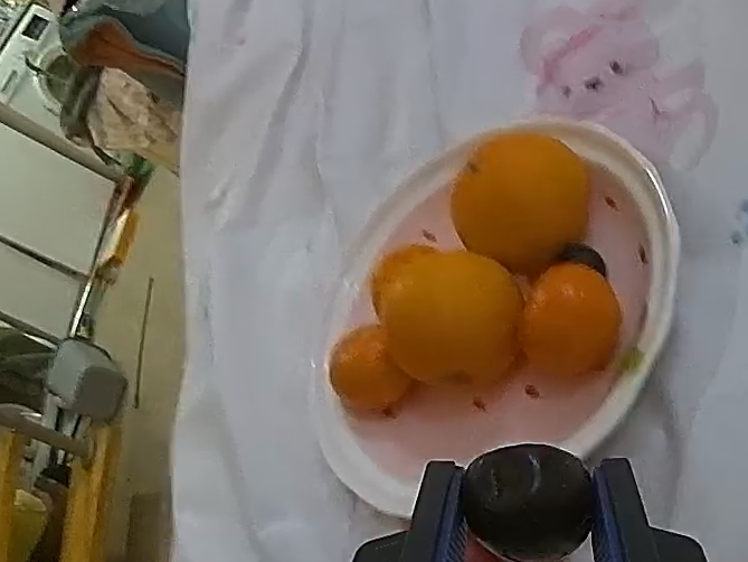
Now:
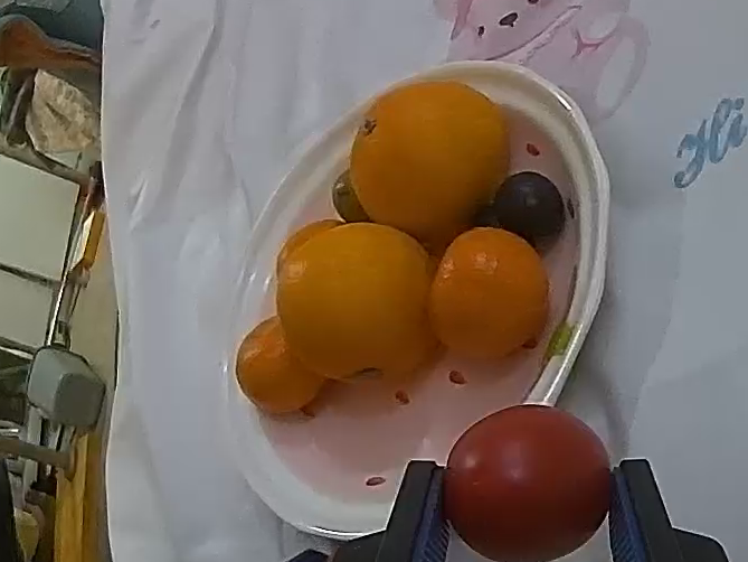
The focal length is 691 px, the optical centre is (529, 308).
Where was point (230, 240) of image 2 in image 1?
[317, 252]
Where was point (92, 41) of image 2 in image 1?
[176, 50]
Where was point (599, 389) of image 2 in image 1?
[662, 407]
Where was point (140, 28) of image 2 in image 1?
[228, 43]
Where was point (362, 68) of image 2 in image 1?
[454, 110]
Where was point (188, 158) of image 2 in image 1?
[273, 172]
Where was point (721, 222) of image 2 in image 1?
out of view
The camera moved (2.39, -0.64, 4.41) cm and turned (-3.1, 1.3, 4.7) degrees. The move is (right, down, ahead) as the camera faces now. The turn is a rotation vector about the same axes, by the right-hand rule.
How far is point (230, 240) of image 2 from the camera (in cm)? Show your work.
In image 1: (317, 252)
Lens distortion: too large to triangulate
Depth by eye ~ 35.5 cm
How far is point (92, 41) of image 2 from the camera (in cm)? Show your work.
In image 1: (176, 50)
Lens distortion: too large to triangulate
Depth by eye ~ 46.3 cm
